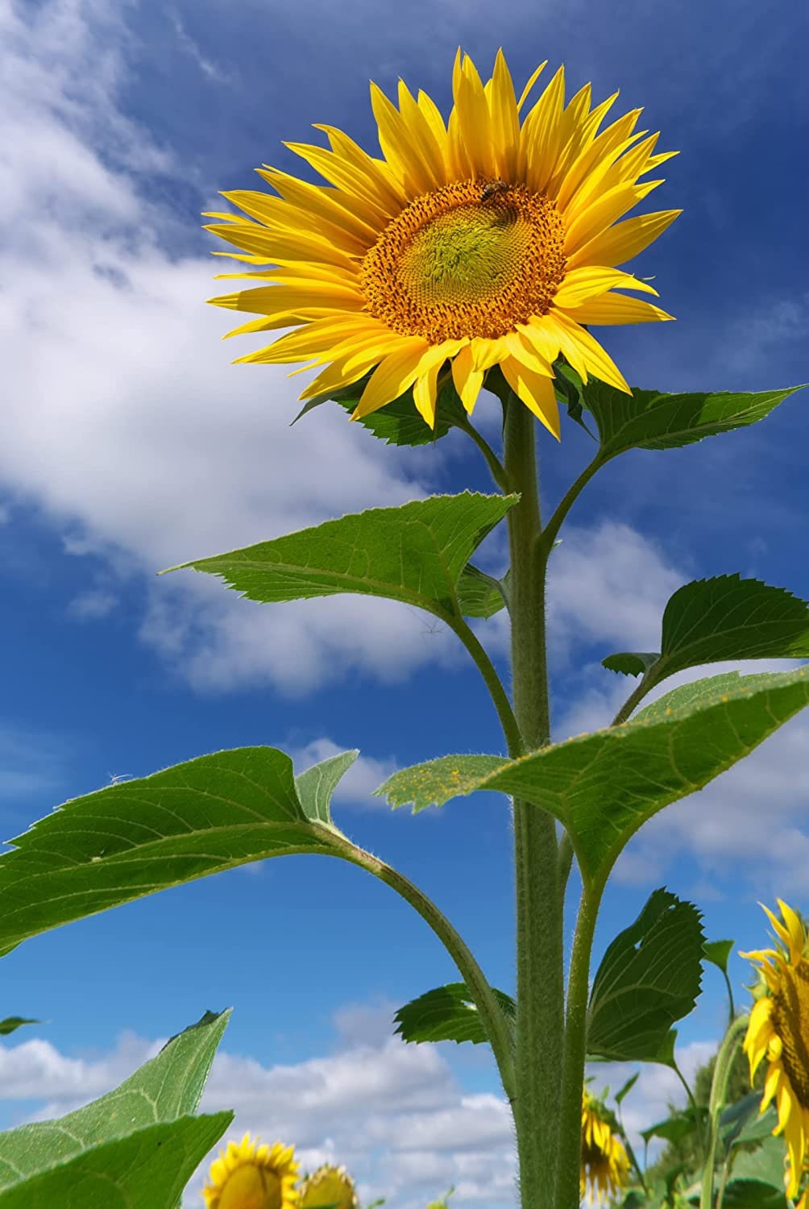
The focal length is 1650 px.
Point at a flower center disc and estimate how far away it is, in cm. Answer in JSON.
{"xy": [467, 263], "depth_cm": 82.6}
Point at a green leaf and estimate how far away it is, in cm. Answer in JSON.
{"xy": [369, 554], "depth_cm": 69.6}
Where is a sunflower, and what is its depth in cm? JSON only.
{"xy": [453, 247], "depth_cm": 83.1}
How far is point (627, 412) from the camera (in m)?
0.771
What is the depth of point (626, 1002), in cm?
81.7
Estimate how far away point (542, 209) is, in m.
0.822
